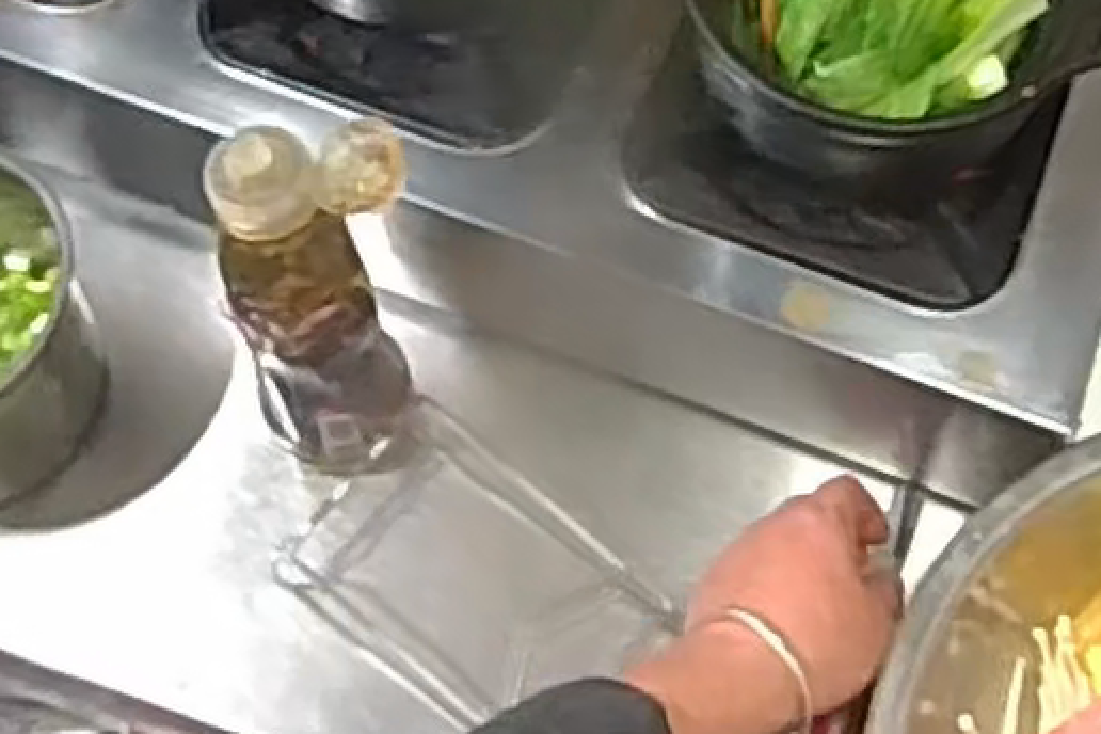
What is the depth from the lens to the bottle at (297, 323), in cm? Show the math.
Edge pixels: (297, 134), (319, 471)
Physical size parallel to the image plane ≈ 14.4 cm
Size in pixels = √((319 − 297)² + (471 − 134)²) = 338 px
Focal length ≈ 1570 px
Depth = focal length × physical size ÷ size in pixels = 1570 × 14.4 ÷ 338 = 66.9 cm
